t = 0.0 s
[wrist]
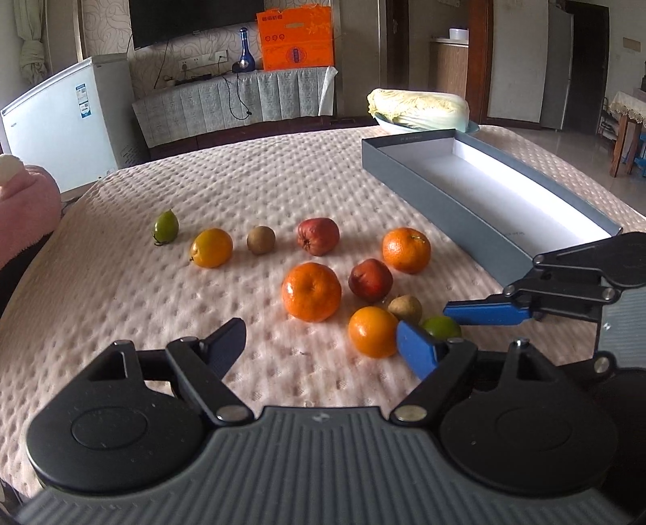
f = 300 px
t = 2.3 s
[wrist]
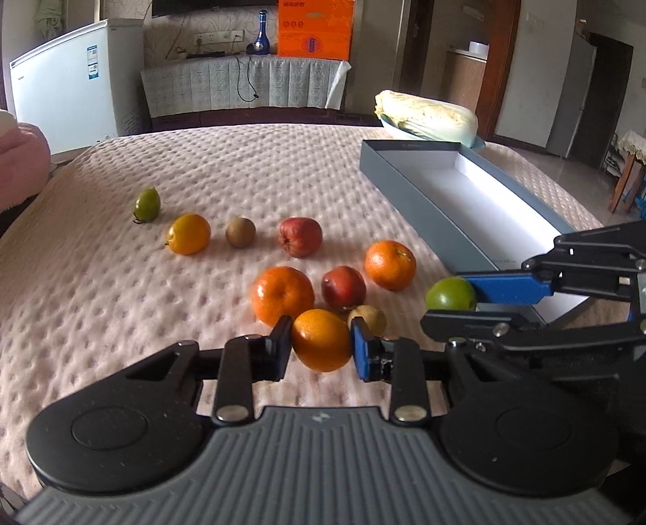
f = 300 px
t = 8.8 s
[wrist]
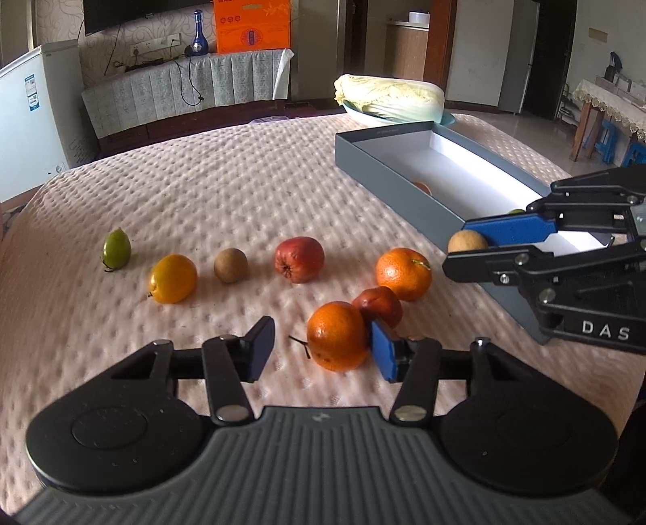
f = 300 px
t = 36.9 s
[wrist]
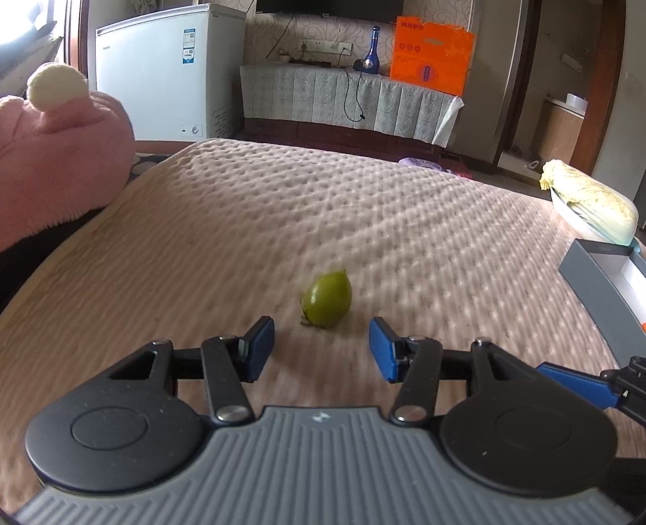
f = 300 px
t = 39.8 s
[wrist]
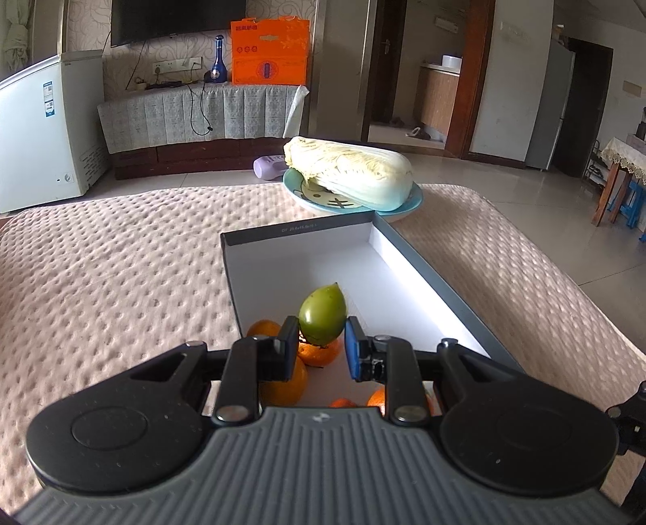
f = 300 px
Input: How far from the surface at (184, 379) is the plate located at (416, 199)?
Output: 0.397m
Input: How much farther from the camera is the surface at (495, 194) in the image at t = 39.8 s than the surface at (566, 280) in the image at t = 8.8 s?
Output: 1.840m
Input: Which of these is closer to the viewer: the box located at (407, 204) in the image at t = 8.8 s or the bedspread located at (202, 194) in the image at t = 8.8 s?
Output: The box
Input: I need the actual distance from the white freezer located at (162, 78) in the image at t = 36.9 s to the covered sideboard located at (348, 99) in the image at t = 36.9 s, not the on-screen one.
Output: 1.027m
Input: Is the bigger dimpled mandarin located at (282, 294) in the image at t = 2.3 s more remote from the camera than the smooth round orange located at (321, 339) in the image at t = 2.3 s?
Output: Yep
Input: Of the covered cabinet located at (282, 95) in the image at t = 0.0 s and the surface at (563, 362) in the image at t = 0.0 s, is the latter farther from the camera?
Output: Nope
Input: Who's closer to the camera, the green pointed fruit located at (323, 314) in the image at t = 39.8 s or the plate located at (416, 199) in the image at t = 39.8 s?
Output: The green pointed fruit
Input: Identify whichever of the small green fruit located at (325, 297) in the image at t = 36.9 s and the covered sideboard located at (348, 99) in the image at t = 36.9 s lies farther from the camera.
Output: The covered sideboard
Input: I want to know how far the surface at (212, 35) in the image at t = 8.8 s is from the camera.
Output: 1.428m
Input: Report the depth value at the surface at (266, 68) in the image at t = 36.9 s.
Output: 1.408m
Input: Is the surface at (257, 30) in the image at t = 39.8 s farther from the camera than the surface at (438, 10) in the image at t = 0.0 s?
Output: Nope
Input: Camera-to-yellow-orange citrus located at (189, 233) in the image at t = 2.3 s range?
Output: 0.229m
